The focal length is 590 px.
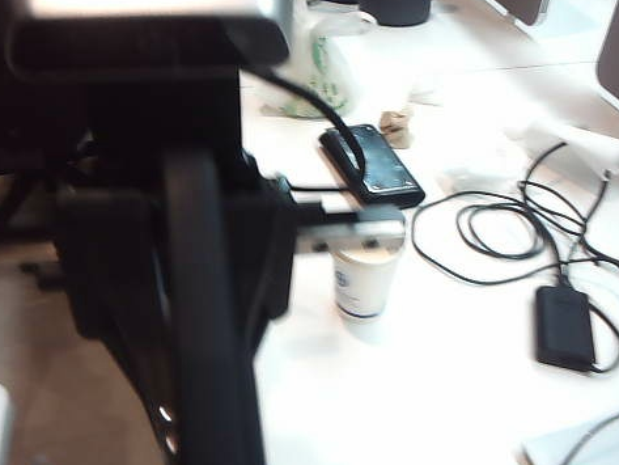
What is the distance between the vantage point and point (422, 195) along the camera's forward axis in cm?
74.2

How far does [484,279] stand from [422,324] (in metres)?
0.10

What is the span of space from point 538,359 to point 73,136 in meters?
0.47

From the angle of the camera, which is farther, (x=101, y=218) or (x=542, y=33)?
(x=542, y=33)

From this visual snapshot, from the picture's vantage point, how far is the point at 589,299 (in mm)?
629

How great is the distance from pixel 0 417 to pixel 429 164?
0.59 metres

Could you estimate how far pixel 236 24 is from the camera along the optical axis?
15.8cm

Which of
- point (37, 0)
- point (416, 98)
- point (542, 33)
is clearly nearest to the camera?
point (37, 0)

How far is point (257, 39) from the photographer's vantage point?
0.540 ft

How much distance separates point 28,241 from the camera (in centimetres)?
20.5

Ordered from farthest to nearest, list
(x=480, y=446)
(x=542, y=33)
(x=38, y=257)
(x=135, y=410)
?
1. (x=135, y=410)
2. (x=542, y=33)
3. (x=480, y=446)
4. (x=38, y=257)

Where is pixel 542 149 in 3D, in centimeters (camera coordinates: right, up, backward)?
(32.2, 11.4, -82.1)

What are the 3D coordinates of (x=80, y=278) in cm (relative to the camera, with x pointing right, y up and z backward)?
(-7.5, -1.5, -19.8)

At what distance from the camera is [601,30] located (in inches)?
48.58

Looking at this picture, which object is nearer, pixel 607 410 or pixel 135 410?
pixel 607 410

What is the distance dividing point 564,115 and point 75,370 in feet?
4.00

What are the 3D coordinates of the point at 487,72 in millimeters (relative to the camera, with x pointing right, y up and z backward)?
(318, 284, -1065)

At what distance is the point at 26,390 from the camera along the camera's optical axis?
1414 mm

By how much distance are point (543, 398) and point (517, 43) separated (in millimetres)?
842

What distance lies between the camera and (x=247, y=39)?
16.3 centimetres

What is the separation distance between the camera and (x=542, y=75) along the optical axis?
106.1cm

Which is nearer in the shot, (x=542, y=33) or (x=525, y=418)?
(x=525, y=418)

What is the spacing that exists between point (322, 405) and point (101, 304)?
35.6 centimetres
